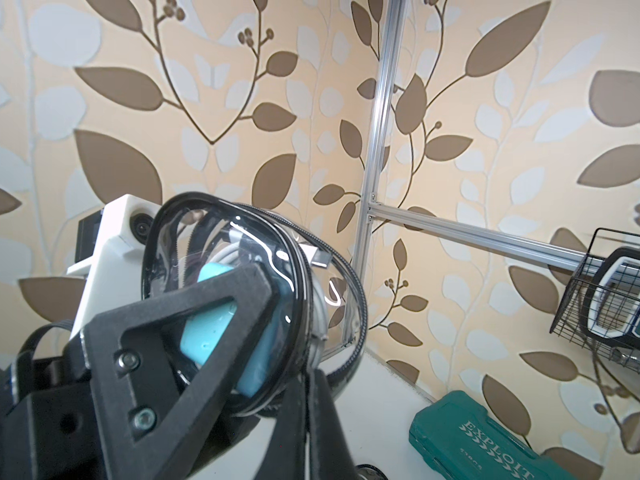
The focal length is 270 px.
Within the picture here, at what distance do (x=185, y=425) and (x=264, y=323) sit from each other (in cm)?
3.8

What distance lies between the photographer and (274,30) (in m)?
0.526

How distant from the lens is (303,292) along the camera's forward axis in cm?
10.1

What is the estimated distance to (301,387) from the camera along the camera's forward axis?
87 millimetres

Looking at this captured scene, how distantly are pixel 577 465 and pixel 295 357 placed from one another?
0.749 m

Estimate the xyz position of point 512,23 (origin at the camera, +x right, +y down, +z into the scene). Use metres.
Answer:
(0.376, -0.397, 0.547)

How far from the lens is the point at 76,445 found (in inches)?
3.41

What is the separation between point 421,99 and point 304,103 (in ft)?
0.989

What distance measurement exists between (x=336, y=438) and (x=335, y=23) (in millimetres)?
755

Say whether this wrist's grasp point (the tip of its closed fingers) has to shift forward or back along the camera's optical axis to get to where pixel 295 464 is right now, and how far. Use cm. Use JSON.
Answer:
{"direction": "back", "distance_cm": 3.5}

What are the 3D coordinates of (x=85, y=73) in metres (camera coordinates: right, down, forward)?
(-0.333, -0.220, 0.352)

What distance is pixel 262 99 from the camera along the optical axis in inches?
21.43

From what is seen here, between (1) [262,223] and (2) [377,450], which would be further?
(2) [377,450]

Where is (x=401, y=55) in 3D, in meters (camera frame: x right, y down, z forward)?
(0.213, -0.458, 0.724)

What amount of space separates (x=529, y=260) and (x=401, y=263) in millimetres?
277

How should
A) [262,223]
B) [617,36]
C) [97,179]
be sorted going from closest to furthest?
[262,223], [97,179], [617,36]

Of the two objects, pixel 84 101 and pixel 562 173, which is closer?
pixel 84 101

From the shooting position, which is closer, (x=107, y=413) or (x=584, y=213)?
(x=107, y=413)

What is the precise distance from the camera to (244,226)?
116 mm

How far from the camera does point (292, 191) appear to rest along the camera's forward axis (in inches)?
25.76

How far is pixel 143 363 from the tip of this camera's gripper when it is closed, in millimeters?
61

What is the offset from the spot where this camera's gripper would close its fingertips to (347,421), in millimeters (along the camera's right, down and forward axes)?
(67, 331, 522)

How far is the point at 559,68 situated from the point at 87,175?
0.813m

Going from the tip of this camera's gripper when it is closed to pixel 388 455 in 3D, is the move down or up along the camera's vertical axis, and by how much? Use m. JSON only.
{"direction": "down", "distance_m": 0.354}

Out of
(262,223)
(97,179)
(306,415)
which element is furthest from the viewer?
(97,179)

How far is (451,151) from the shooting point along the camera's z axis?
0.649 meters

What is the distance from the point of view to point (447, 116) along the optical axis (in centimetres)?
64.9
